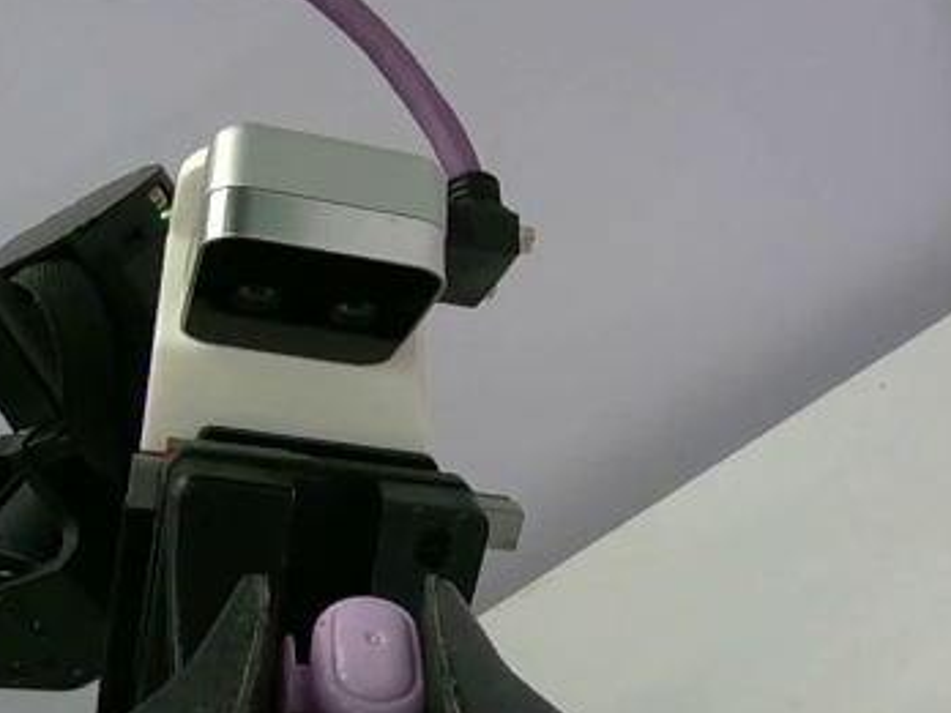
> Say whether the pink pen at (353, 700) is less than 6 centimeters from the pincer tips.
Yes
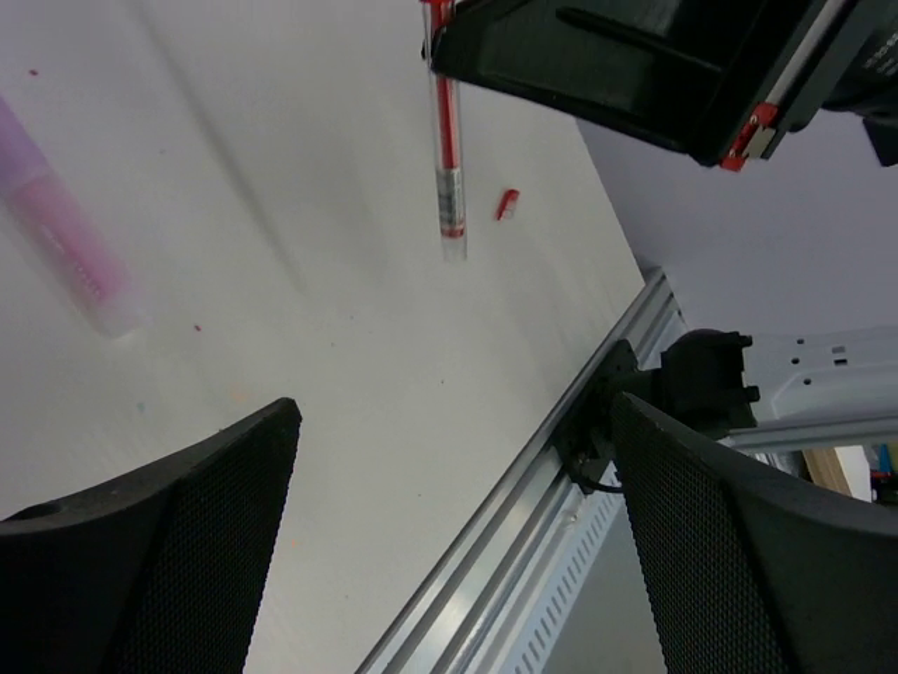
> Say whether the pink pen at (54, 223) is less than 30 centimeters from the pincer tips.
Yes
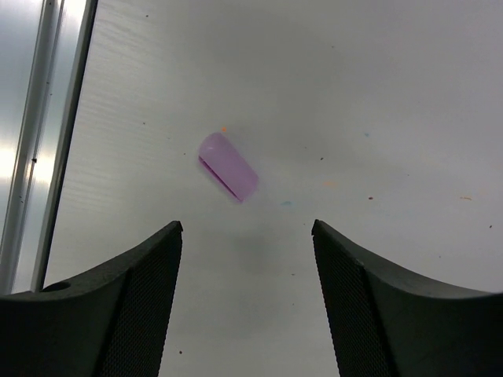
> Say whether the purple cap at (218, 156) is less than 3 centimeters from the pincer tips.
No
